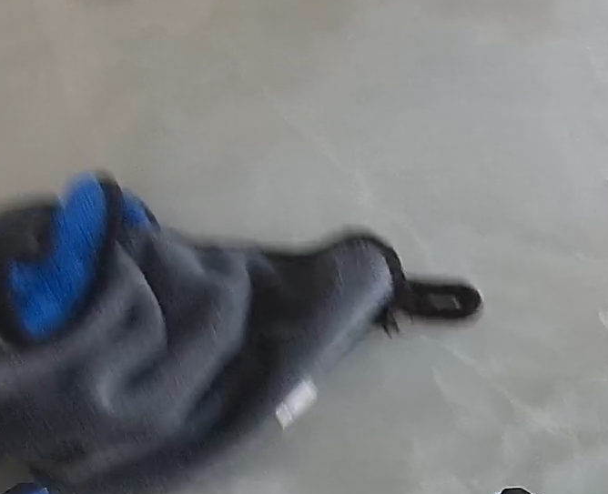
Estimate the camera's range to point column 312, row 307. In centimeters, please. 26.1 cm
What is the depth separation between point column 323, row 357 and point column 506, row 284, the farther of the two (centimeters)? 4.9 cm
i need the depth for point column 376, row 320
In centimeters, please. 27.7 cm
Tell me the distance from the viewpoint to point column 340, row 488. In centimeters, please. 23.3 cm
